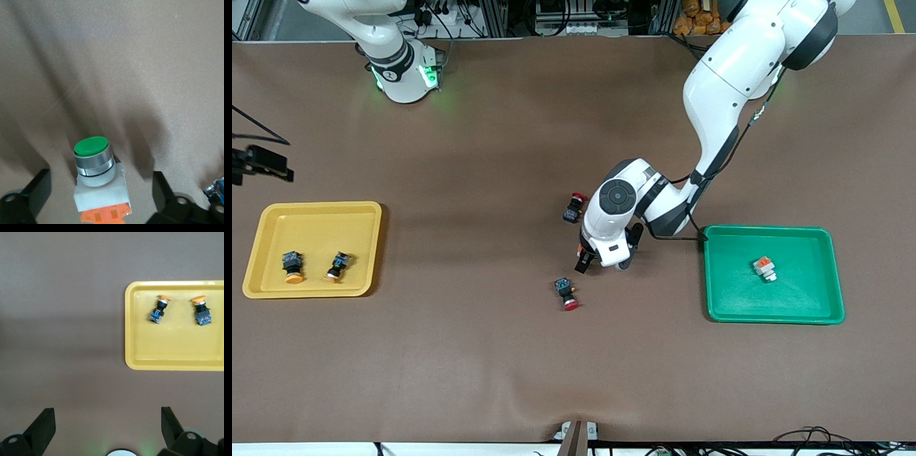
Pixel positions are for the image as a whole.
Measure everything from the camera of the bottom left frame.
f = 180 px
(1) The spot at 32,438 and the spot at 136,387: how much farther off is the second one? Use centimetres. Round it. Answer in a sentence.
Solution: The spot at 136,387 is farther by 49 centimetres.
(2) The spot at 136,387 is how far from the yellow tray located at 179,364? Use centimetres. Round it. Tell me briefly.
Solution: 16 centimetres or so.
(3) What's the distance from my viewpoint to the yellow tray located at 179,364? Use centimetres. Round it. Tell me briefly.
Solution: Close to 55 centimetres.
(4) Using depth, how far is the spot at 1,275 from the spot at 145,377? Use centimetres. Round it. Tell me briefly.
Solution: Close to 55 centimetres.
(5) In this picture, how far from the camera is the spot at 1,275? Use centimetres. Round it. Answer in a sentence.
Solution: Its depth is about 56 centimetres.
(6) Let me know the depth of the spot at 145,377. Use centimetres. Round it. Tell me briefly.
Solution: Looks like 59 centimetres.
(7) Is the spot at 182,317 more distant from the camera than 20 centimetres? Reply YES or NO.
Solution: YES.
